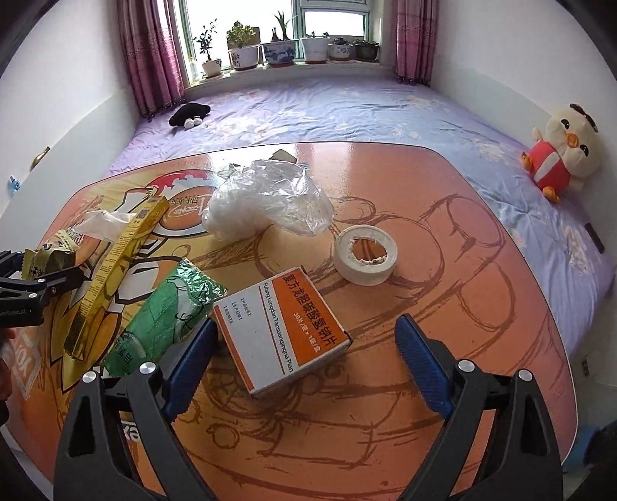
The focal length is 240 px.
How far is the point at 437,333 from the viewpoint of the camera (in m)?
0.113

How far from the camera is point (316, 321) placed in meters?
0.104

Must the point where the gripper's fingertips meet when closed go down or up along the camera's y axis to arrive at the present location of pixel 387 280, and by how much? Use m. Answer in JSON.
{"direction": "up", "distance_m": 0.020}

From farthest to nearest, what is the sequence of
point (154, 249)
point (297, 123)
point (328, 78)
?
point (328, 78) → point (297, 123) → point (154, 249)

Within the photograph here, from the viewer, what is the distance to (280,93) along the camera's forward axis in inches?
45.70

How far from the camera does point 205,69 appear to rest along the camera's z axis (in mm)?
1117

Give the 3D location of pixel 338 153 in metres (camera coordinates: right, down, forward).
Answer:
(0.034, -0.109, 0.242)

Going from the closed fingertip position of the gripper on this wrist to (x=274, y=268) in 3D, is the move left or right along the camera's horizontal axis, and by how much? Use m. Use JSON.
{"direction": "left", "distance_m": 0.021}

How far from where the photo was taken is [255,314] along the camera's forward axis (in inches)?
4.17

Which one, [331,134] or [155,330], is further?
[331,134]

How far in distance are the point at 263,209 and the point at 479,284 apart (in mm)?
152

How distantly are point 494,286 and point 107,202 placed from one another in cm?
39.1

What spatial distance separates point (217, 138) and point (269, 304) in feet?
3.178

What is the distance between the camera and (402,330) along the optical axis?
0.104 metres

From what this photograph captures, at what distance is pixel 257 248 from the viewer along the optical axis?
0.154 m

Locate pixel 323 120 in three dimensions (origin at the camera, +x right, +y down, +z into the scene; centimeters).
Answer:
(6.6, -56.8, 90.5)

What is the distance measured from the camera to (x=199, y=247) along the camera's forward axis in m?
0.155

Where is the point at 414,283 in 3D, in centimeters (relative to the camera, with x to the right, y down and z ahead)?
(6.5, 1.9, 13.5)

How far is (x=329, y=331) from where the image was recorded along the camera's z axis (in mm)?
101

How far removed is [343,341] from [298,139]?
33.12 inches

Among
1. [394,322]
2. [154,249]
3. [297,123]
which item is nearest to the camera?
[394,322]

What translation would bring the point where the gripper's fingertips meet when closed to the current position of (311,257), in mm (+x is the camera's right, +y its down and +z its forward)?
(1, -34, 20)

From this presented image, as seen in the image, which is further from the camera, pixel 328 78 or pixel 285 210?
pixel 328 78

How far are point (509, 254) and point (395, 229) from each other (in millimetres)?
110

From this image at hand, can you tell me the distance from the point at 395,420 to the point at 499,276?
0.130 meters

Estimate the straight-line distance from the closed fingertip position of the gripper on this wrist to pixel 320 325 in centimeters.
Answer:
2.7

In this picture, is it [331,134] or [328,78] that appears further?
[328,78]
